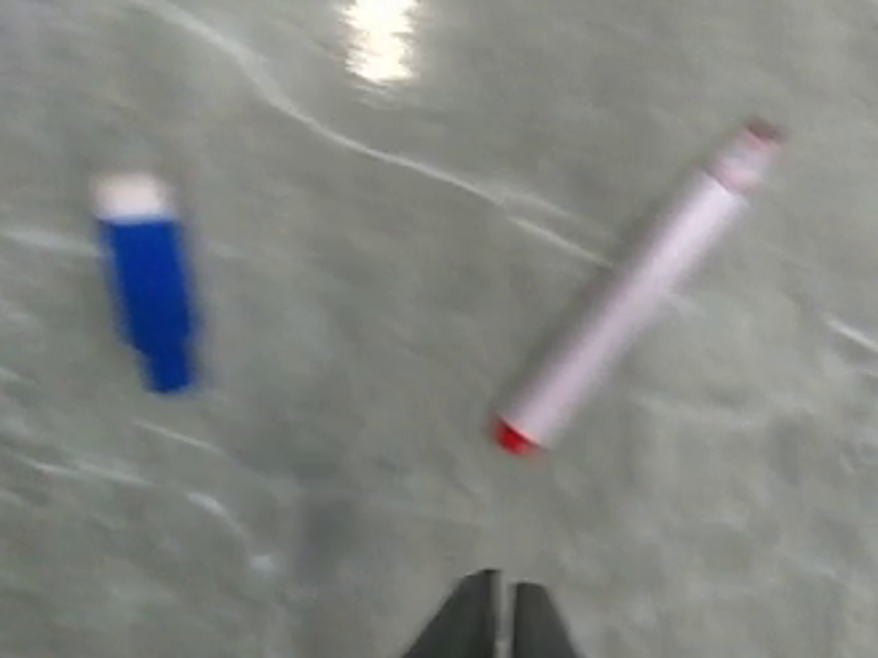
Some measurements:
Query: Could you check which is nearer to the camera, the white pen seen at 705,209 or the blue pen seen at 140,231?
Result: The blue pen
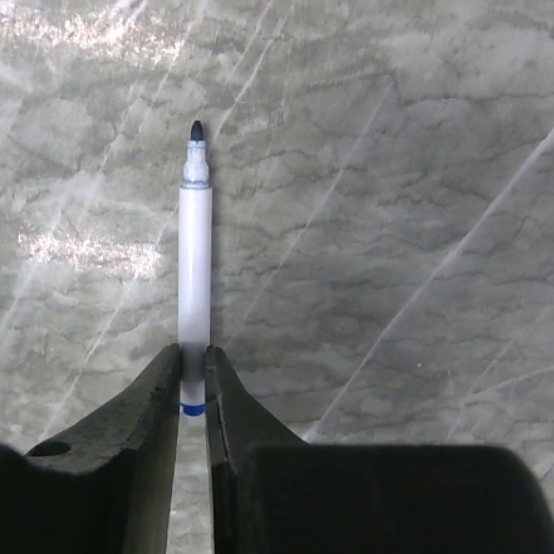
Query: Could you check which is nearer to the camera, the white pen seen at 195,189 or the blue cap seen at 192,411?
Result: The white pen
